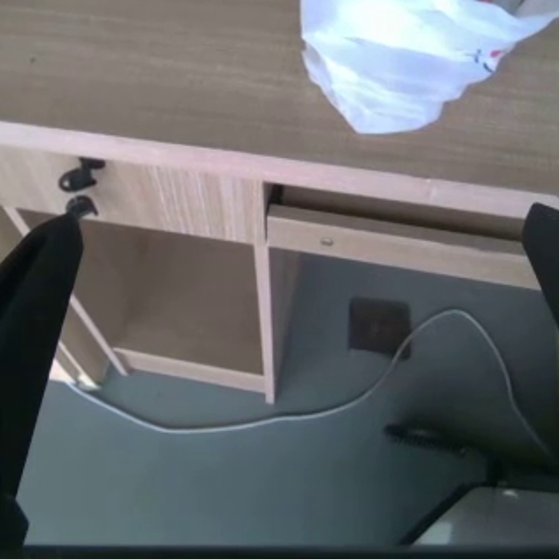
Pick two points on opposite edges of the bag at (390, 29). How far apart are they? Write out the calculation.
Physical span: about 15.8 cm
Edges: (303, 29), (542, 29)
Span in pixels = 542 - 303 = 239 px
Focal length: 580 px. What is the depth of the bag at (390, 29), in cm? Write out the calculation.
Distance from the camera = focal length * physical span / span in pixels = 580 * 15.8 / 239 = 38.3 cm
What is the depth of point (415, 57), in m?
0.371
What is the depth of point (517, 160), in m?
0.408
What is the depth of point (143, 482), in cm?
99.9
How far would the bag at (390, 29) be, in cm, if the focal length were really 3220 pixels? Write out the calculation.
Distance from the camera = focal length * physical span / span in pixels = 3220 * 15.8 / 239 = 212.9 cm
